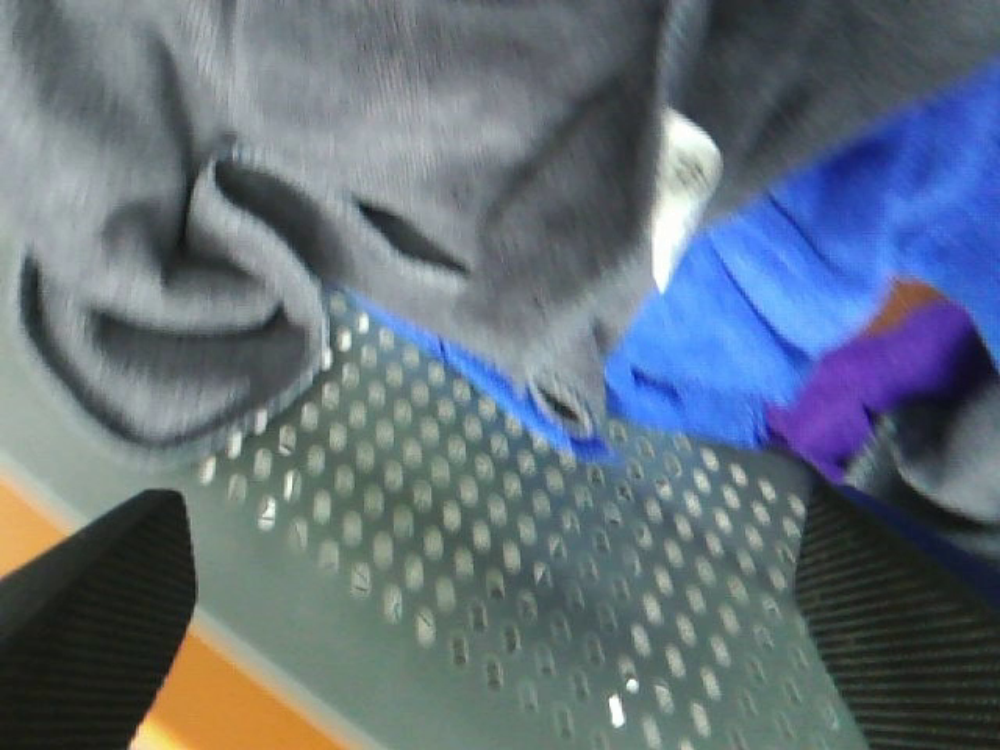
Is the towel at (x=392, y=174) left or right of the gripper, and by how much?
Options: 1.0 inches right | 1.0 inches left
1.0 inches left
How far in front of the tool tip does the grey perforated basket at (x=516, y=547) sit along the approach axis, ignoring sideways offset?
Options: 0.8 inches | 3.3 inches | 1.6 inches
3.3 inches
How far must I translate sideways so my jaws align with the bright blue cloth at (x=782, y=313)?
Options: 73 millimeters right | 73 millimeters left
73 millimeters right
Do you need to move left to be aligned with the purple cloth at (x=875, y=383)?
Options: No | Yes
No
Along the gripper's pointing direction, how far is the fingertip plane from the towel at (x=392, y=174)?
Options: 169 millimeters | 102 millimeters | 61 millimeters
102 millimeters
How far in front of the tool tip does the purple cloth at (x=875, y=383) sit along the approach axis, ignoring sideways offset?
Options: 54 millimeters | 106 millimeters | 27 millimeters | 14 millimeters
106 millimeters
